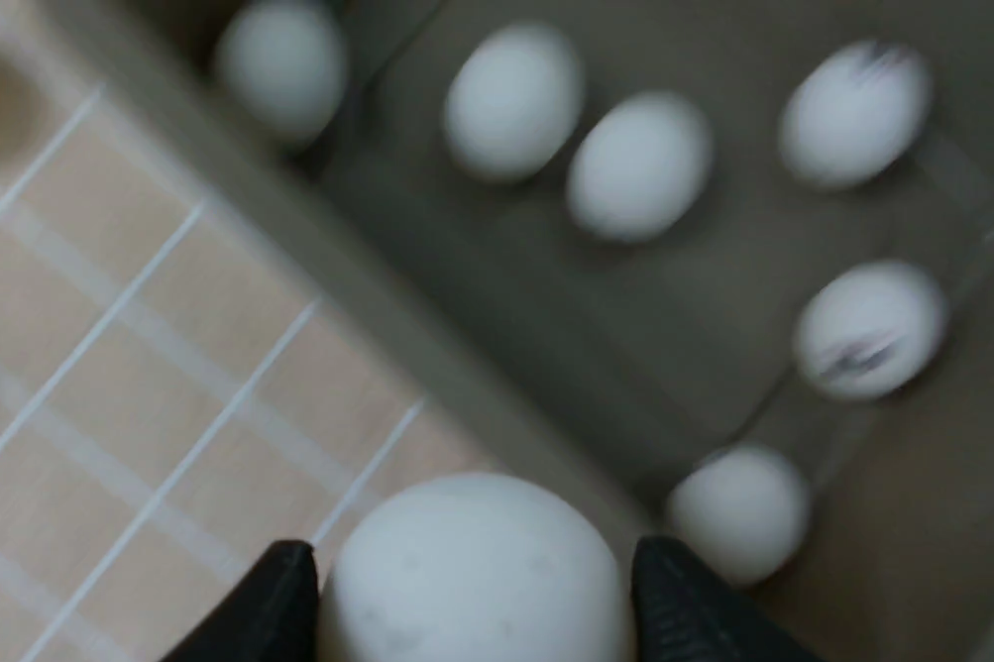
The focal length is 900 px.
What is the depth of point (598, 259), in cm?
30.9
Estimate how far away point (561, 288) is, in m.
0.31
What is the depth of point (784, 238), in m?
0.32
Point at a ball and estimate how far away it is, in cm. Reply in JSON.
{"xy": [478, 612], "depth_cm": 9.7}
